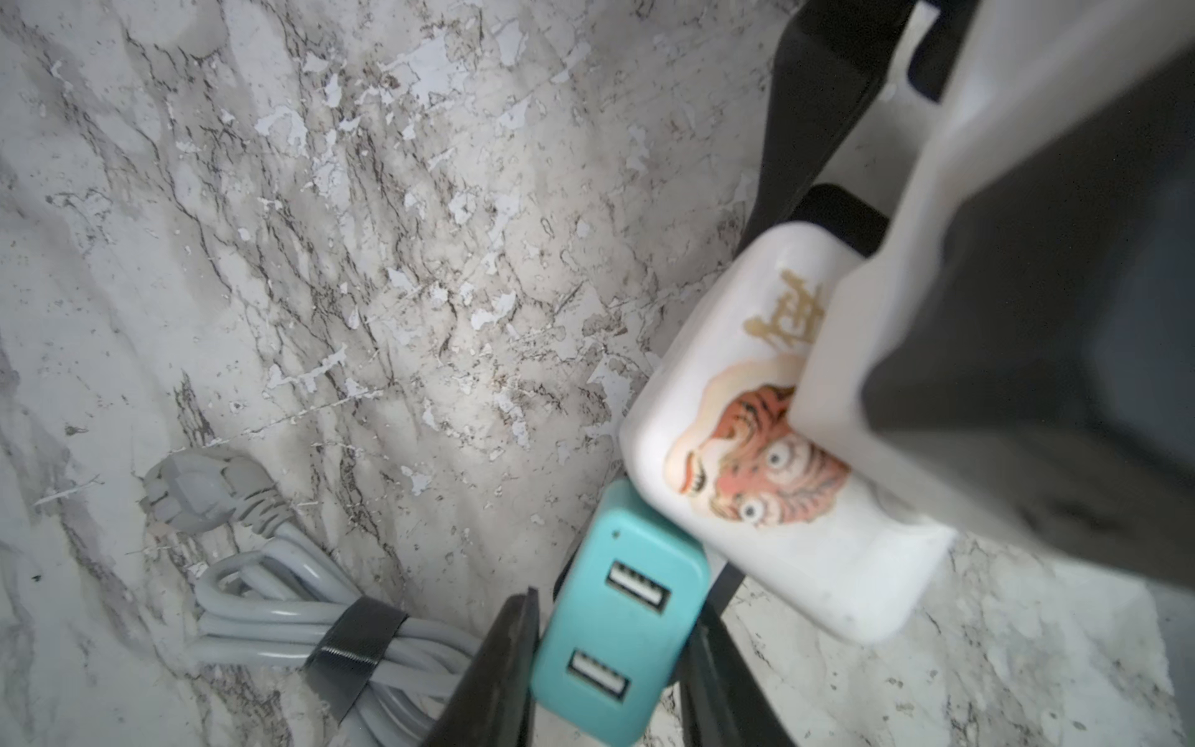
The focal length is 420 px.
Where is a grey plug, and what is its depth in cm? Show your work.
Location: (209, 486)
Edges: (214, 527), (216, 447)
Span in the image = √((216 − 214)² + (527 − 447)²) = 80 px
Actual span ≈ 3.8 cm
Distance from the camera = focal length × actual span ÷ span in the image = 420 × 3.8 ÷ 80 = 19.9 cm
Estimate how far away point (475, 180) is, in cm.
18.0
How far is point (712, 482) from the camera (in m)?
0.07
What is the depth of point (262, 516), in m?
0.20
